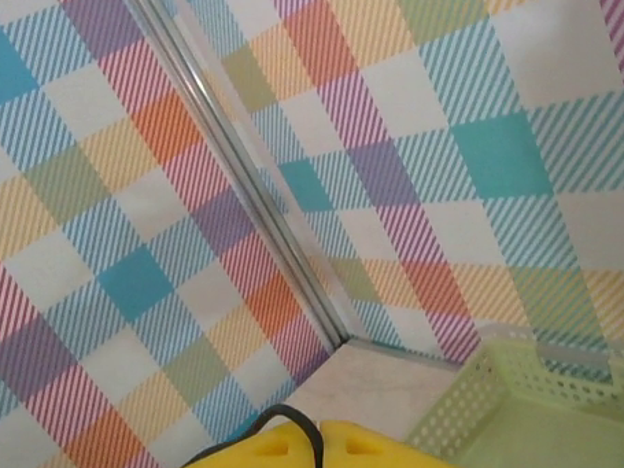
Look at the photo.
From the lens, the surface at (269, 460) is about 7.5 cm away.
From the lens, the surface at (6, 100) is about 71.6 cm away.
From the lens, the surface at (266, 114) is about 78.9 cm away.
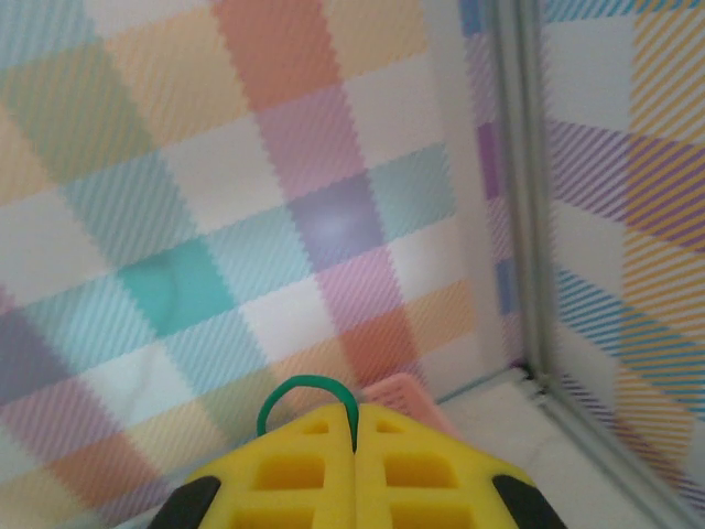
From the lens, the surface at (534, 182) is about 47.1 cm away.
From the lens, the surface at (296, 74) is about 38.1 cm away.
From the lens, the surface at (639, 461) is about 48.6 cm away.
